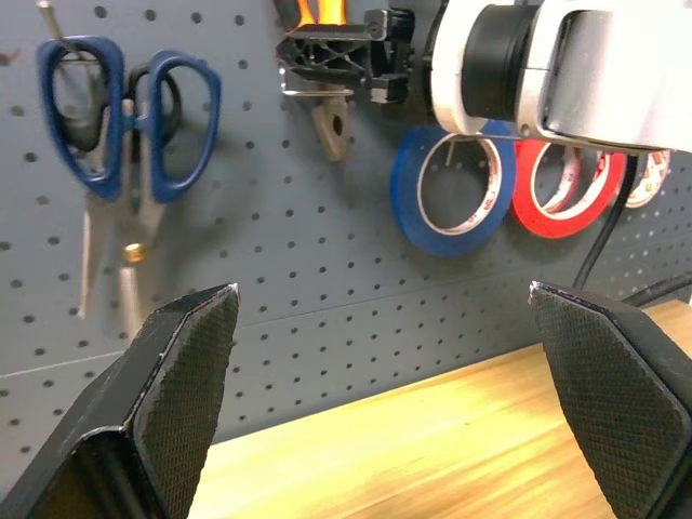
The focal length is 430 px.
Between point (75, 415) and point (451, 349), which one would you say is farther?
point (451, 349)

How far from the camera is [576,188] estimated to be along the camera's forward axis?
391 millimetres

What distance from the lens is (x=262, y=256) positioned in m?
0.31

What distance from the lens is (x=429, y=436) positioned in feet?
1.15

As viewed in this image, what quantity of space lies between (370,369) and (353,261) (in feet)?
0.38

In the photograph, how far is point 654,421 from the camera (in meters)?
0.06

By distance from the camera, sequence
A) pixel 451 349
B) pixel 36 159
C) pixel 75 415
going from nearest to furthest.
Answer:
pixel 75 415
pixel 36 159
pixel 451 349

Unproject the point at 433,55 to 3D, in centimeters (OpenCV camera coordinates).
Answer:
(4.1, -9.4, 19.2)

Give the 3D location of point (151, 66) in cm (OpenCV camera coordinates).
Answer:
(-9.6, -9.9, 21.3)

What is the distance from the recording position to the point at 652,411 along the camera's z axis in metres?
0.06

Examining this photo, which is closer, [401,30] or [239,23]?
[401,30]

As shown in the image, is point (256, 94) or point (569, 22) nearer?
point (569, 22)

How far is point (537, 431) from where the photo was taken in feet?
1.16

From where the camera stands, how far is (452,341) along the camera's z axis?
0.43 meters

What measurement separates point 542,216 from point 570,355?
0.32 metres

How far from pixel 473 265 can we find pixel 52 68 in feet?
1.13

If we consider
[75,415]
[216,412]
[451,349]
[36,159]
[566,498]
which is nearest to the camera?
[75,415]

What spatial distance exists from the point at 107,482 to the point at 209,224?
24.2 centimetres

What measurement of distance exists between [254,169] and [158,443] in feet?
0.79

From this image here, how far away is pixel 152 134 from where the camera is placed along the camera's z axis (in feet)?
0.72

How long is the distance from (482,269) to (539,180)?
9.7 cm

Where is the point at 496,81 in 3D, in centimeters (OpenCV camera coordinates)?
(6.6, -7.7, 17.9)

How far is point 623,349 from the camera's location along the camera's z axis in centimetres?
7.0
